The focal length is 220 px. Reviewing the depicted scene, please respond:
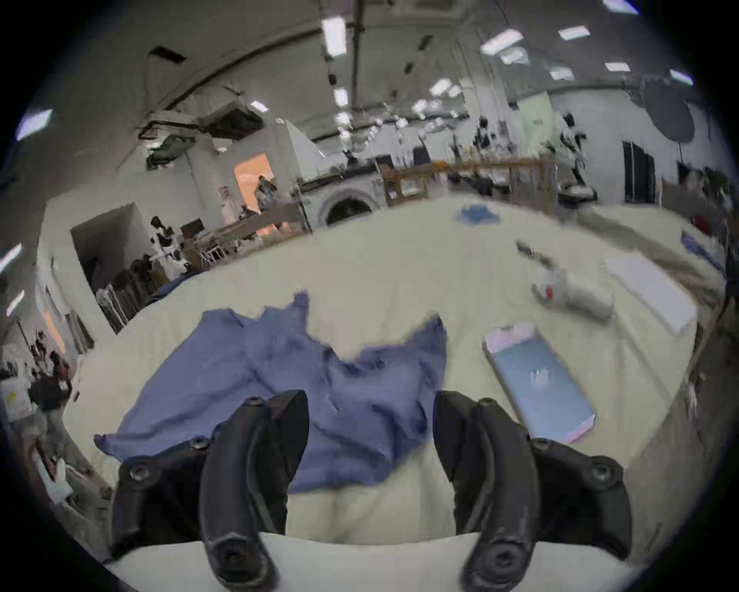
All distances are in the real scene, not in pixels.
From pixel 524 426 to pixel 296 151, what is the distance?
713.5 cm

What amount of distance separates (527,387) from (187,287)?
53.55 inches

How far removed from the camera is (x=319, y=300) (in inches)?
17.31

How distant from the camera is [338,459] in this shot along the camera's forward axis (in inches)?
6.39

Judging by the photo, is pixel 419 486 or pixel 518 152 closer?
pixel 419 486

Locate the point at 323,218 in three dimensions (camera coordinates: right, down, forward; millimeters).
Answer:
(-342, -577, 1546)

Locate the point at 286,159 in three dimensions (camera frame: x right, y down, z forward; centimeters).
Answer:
(-239.8, -393.7, 522.9)

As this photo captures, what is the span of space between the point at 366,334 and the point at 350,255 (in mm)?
347

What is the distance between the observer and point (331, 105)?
5.76 metres

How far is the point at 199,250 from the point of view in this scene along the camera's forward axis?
385.0cm

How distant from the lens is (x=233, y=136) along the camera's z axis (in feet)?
13.76

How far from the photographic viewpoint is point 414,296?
369 millimetres

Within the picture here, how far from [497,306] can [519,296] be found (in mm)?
46

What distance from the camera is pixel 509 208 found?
2.279 feet

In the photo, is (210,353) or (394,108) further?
(394,108)

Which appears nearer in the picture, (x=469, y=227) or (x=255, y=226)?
(x=469, y=227)

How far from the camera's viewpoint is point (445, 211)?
794 millimetres

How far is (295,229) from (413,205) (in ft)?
4.74

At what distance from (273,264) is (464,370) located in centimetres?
74.6

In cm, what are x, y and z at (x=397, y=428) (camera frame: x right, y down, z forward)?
(2.5, 11.6, 16.9)

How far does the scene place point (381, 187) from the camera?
1454mm

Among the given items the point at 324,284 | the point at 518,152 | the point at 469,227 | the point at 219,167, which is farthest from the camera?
the point at 219,167

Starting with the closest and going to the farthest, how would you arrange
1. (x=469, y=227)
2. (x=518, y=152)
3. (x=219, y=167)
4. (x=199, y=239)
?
(x=469, y=227), (x=518, y=152), (x=199, y=239), (x=219, y=167)
